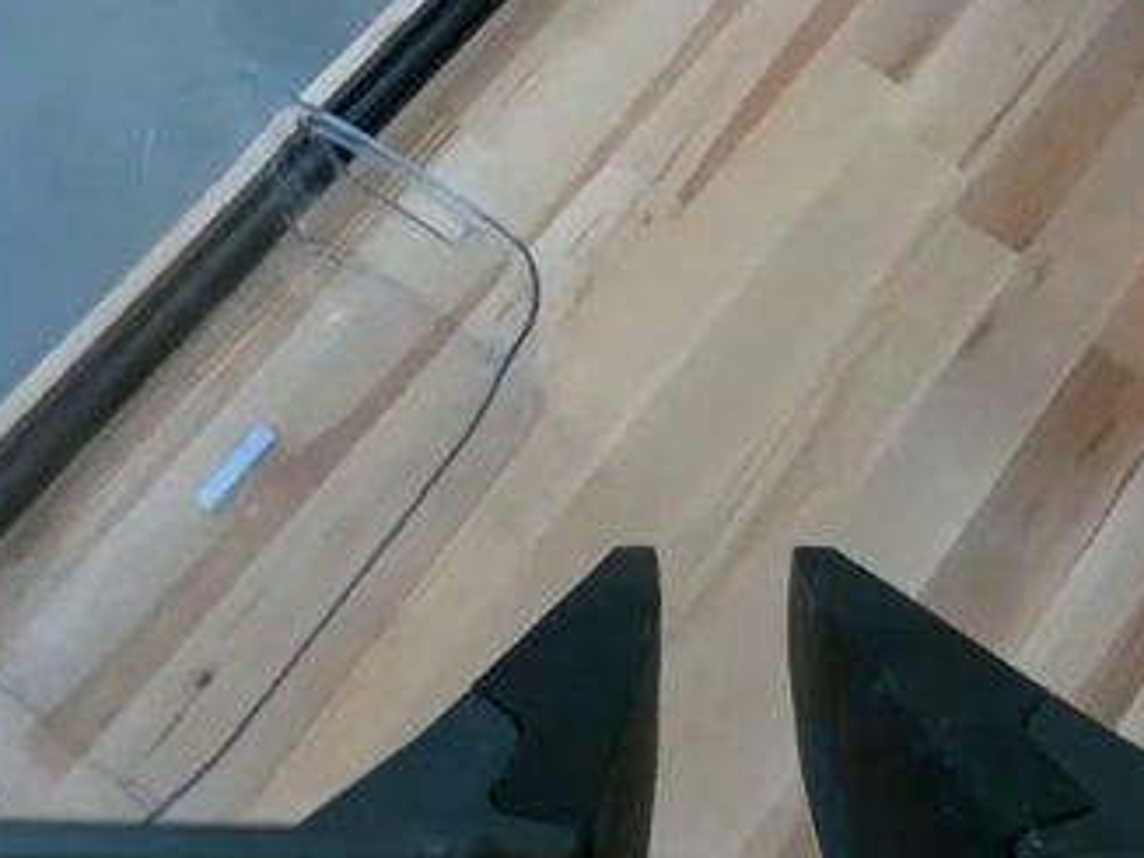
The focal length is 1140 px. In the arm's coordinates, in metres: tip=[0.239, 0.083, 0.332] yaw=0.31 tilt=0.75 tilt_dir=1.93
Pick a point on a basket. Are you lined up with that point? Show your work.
Basket: pixel (225, 481)
Going straight down, the gripper lands at: (705, 810)
Offset right in the picture ≈ -0.200 m
Offset up in the picture ≈ 0.131 m
Picture right, in the arm's axes = (cos(yaw), sin(yaw)) = (cos(0.31), sin(0.31)) = (0.952, 0.305)
Picture up, in the arm's axes = (-sin(yaw), cos(yaw)) = (-0.305, 0.952)
Move = offset right × picture right + offset up × picture up = -0.200 × (0.952, 0.305) + 0.131 × (-0.305, 0.952) = (-0.230, 0.064) m
New position = tip + move = (0.239, 0.083) + (-0.230, 0.064) = (0.009, 0.147) m
Length of the move = √((-0.230)² + 0.064²) = 0.239 m
Lined up (within 0.02 m)? 0.239 ≥ 0.02, so no
